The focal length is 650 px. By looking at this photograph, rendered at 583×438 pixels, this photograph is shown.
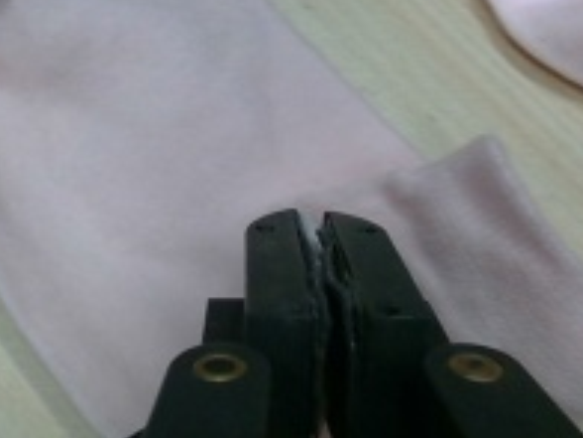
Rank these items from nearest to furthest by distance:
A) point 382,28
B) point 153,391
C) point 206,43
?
point 153,391, point 206,43, point 382,28

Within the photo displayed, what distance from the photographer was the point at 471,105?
0.13m

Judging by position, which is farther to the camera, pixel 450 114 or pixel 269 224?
pixel 450 114

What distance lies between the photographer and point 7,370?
0.11 meters

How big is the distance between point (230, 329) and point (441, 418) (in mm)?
29

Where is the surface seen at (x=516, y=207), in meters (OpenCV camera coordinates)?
(0.033, -0.002, 0.098)

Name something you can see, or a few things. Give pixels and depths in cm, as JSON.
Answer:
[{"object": "flat pink sock", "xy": [117, 168], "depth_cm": 10.1}]

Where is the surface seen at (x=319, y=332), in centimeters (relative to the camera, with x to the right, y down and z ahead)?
(0.3, 1.4, 7.9)

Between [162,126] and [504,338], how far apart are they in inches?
2.42

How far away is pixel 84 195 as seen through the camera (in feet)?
0.33

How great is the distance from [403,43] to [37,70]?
7.4 centimetres

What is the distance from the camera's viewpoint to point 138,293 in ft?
0.32

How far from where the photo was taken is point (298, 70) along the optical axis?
128 millimetres

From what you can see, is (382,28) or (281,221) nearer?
(281,221)

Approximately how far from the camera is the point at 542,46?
13.3cm

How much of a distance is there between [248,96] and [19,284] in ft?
0.17

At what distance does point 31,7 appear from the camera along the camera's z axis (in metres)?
0.12

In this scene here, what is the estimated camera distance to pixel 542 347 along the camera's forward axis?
0.315 feet
